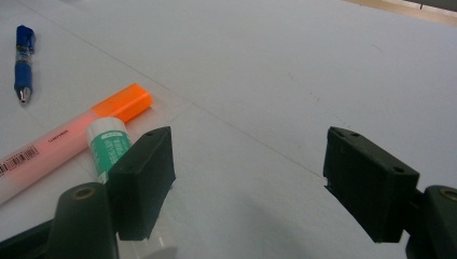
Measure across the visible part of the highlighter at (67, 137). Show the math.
Actual size ≈ 2.3 cm
Edges: (60, 126), (78, 153)
Size in pixels = √((78 − 60)² + (153 − 126)²) = 32 px
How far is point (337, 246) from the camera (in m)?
0.128
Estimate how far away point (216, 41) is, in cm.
26.5
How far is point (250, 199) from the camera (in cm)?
14.5
